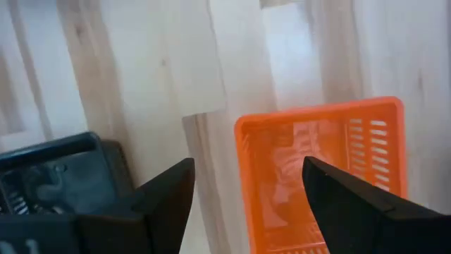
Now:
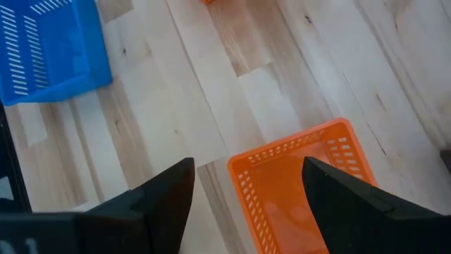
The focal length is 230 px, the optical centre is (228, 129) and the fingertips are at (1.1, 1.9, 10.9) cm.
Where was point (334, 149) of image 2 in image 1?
[357, 130]
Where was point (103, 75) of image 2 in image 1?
out of view
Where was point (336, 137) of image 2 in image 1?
[369, 118]
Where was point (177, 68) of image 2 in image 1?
out of view
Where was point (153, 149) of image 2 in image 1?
[128, 82]
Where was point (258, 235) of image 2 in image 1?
[254, 217]
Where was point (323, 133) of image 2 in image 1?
[353, 110]
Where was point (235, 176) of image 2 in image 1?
[241, 141]
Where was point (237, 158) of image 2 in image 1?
[247, 120]
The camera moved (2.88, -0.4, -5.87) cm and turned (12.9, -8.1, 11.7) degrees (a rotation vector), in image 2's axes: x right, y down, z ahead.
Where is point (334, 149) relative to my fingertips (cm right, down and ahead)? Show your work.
Match in image 1: (357, 130)
Lens distortion: small
Without the rotation = (357, 130) rotated by (-12.9, 8.1, -11.7) degrees = (409, 152)
Parallax in x = 409 - 334 = 75 px
Pixels from centre = 409 - 228 = 181 px
Depth = (focal length · move right - pixels from centre · move ahead) / parallax = (230 · 2.88 - 181 · (-5.87)) / 75 = (662.4 - (-1062.47)) / 75 = 1724.87 / 75 = 23.0 cm
Right of the camera ≈ 10.7 cm
Down from the camera ≈ 2.1 cm
Offset = (right, down, depth) - fingertips = (10.7, 2.1, 23.0) - (1.1, 1.9, 10.9) = (9.6, 0.2, 12.1) cm
Is that point where the fingertips would close? no
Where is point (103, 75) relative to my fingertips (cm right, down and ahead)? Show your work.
Match in image 1: out of view, so can't triangulate
Depth by eye ≈ 27.2 cm
Right of the camera ≈ -15.0 cm
Down from the camera ≈ -6.5 cm
Offset = (right, down, depth) - fingertips = (-15.0, -6.5, 27.2) - (1.1, 1.9, 10.9) = (-16.1, -8.4, 16.3) cm
Is that point where the fingertips would close? no
